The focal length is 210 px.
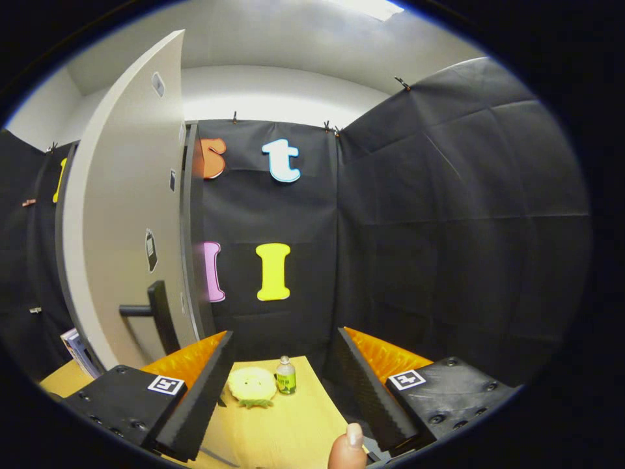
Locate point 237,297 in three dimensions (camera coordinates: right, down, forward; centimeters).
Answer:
(-34.1, 33.3, 90.0)

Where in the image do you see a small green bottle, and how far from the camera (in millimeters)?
(285, 376), 517 millimeters

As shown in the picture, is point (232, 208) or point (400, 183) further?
point (232, 208)

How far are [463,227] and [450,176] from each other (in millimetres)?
171

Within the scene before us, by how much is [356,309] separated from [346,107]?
1.32 meters

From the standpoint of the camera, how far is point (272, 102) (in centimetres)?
95.0

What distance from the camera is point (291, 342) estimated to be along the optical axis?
0.99m

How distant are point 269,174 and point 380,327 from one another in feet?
2.98

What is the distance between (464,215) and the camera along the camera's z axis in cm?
49.4

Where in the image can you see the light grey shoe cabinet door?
(124, 234)

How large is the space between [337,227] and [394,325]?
0.59 m

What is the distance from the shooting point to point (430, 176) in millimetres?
587

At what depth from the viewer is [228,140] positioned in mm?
864

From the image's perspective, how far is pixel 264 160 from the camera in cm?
92.7

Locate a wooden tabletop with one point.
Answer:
(280, 430)

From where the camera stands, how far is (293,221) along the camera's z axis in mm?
981

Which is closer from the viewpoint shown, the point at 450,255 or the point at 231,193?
the point at 450,255

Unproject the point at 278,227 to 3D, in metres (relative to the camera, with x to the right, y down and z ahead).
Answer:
(-0.154, -0.040, 0.958)

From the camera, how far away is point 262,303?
938mm

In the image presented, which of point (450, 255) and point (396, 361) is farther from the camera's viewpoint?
point (450, 255)
